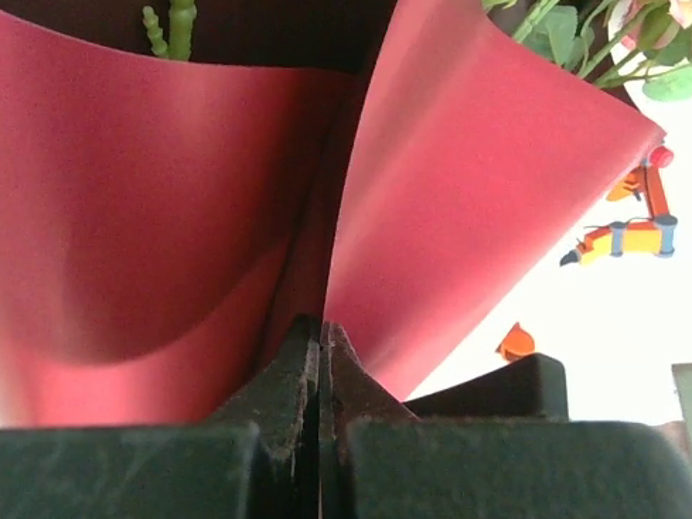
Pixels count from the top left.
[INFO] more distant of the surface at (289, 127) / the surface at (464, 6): the surface at (464, 6)
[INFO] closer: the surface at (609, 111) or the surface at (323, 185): the surface at (323, 185)
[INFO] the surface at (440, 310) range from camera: 20.8 centimetres
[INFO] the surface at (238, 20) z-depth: 13.6 centimetres
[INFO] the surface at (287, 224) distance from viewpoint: 15.1 centimetres
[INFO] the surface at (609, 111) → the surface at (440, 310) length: 8.9 centimetres
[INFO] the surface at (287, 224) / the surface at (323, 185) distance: 1.5 centimetres
